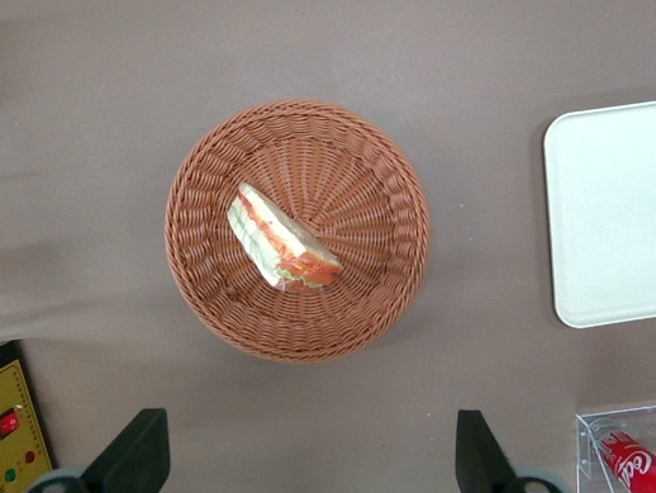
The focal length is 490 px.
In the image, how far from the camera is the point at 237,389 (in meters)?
0.638

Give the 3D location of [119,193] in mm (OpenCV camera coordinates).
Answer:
(-250, -64, 605)

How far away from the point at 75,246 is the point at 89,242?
0.018 m

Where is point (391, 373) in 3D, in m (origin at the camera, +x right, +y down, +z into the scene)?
(0.083, 0.165, 0.630)

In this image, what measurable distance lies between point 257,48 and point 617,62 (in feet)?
1.391

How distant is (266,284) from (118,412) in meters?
0.264

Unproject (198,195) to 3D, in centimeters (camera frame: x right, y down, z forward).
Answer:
(-14.7, -5.7, 56.9)

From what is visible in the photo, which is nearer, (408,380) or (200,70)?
(200,70)

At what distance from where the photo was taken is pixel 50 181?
0.605m

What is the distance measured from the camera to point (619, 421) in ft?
2.060

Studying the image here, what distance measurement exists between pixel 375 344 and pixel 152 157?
355mm

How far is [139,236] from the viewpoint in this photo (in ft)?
2.006

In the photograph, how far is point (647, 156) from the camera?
58.0 centimetres

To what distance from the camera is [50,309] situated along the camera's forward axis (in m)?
0.628

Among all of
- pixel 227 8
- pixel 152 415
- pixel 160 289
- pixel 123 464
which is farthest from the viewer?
pixel 160 289

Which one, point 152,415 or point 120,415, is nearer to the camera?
point 152,415

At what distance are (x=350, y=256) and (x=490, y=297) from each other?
18.8 centimetres

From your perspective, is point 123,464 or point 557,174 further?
point 557,174

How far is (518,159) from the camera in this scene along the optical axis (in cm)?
58.7

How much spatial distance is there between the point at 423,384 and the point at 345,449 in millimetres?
137

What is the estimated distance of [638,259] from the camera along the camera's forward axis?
59.9 cm

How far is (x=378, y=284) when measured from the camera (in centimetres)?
59.1

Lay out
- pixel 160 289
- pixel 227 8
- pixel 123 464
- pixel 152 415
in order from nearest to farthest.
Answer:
pixel 123 464
pixel 152 415
pixel 227 8
pixel 160 289
